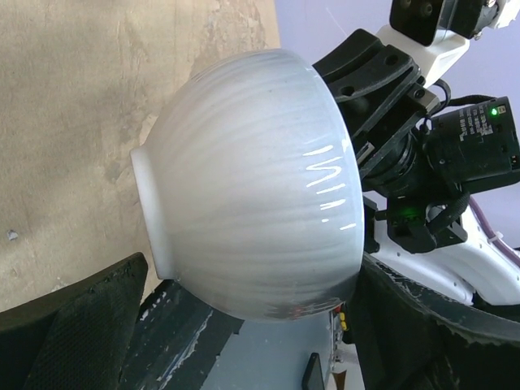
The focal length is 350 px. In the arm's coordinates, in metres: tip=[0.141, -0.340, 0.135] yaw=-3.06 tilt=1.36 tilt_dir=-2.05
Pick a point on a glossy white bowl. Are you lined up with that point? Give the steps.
Glossy white bowl: at (246, 170)
Where the gripper would land if lowered vertically: (37, 253)
Offset right in the image ≈ -0.043 m, after correcting for the viewing angle (in raw pixels, the point is right of the landing spot)
Offset up in the image ≈ 0.027 m
Image right, in the arm's axes = (cos(yaw), sin(yaw)) = (cos(-3.06), sin(-3.06)) = (-0.997, -0.082)
Image up, in the arm's axes = (-sin(yaw), cos(yaw)) = (0.082, -0.997)
Move = offset right × image right + offset up × image up = -0.043 × (-0.997, -0.082) + 0.027 × (0.082, -0.997) = (0.045, -0.023) m
Target = tip + move = (0.141, -0.340) + (0.045, -0.023) = (0.186, -0.363) m
Length of the move = √(0.045² + (-0.023)²) = 0.051 m
Lined up (within 0.02 m)? 0.051 ≥ 0.02, so no
